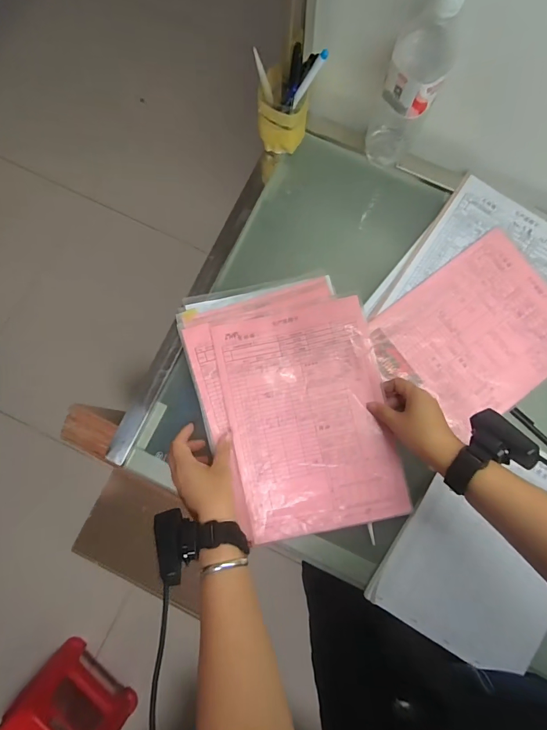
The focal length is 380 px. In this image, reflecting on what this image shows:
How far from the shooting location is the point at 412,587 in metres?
0.497

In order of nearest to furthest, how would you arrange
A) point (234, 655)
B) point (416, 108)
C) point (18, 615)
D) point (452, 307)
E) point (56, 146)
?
point (234, 655) → point (416, 108) → point (452, 307) → point (18, 615) → point (56, 146)

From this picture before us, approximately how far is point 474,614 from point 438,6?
690mm

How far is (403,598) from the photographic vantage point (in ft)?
1.616

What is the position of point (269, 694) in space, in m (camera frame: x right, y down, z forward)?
(-0.004, 0.294, 0.332)

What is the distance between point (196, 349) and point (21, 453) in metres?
1.218

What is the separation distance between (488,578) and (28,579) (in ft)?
4.804

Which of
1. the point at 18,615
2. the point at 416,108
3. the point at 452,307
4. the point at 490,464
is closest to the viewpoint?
the point at 490,464

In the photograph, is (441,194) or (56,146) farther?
(56,146)

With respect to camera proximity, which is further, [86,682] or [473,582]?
[86,682]

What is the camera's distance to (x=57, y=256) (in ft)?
5.895

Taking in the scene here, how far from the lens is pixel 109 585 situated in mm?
1275

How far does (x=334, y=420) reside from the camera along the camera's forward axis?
518 mm

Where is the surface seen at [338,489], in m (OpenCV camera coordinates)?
(0.086, 0.167, 0.501)

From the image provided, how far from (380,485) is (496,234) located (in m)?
0.399

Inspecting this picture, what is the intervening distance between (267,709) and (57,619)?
1.293 meters

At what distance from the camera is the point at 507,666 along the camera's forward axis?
471mm

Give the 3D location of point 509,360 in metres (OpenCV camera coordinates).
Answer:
(0.331, -0.005, 0.528)

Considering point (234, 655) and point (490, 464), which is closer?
point (234, 655)

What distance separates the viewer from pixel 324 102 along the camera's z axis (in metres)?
0.573

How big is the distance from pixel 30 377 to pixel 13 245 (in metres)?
0.633

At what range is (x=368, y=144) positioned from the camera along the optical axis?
0.574m

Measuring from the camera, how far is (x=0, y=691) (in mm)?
1199
